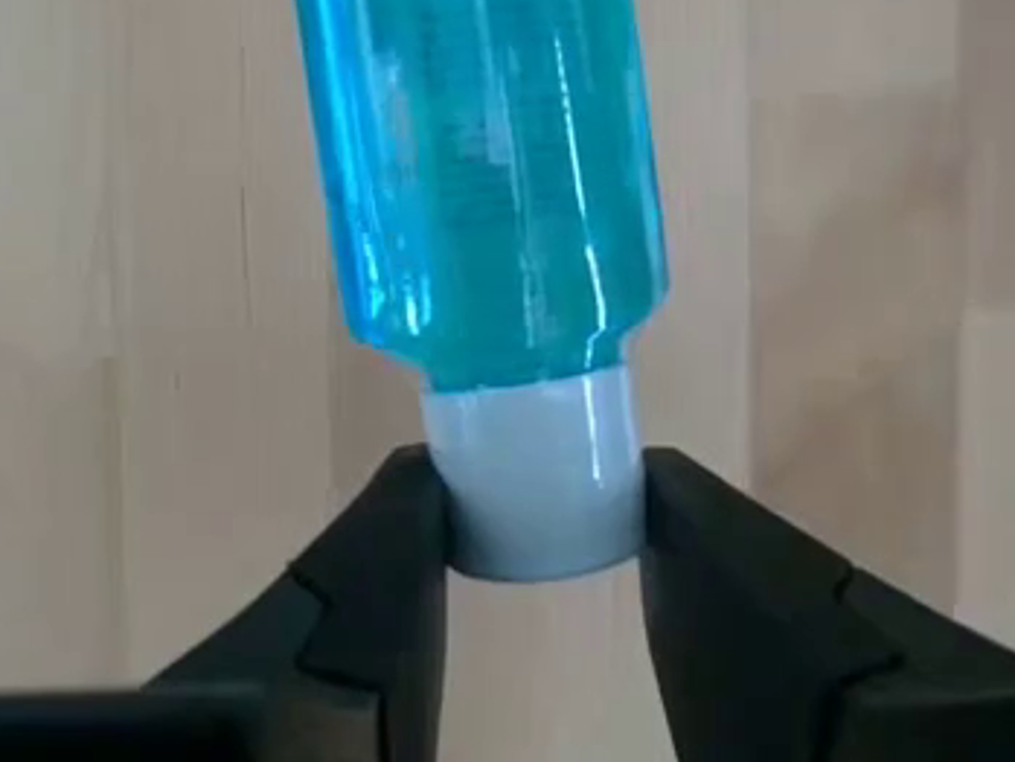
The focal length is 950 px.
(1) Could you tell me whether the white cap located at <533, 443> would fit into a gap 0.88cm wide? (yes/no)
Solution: no
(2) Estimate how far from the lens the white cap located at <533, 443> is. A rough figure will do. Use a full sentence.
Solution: From where the picture was taken, the white cap located at <533, 443> is about 9cm away.
